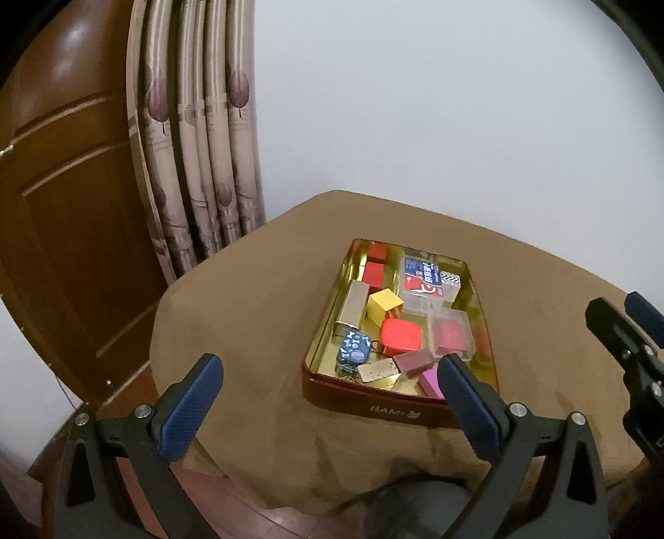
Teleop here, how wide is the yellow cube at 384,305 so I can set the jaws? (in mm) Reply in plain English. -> In reality, the yellow cube at 384,305 is 40 millimeters wide.
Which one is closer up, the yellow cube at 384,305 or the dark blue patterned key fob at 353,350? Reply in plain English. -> Looking at the yellow cube at 384,305 and the dark blue patterned key fob at 353,350, what sits nearer the lens is the dark blue patterned key fob.
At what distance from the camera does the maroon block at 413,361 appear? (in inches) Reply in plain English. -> Measured from the camera, the maroon block at 413,361 is 8.2 inches away.
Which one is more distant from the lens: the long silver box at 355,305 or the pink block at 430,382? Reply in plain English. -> Between the long silver box at 355,305 and the pink block at 430,382, the object deeper in the scene is the long silver box.
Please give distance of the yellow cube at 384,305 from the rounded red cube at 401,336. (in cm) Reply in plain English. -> Between the yellow cube at 384,305 and the rounded red cube at 401,336, the distance is 3.7 centimeters.
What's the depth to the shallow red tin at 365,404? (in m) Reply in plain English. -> From the lens, the shallow red tin at 365,404 is about 0.176 meters away.
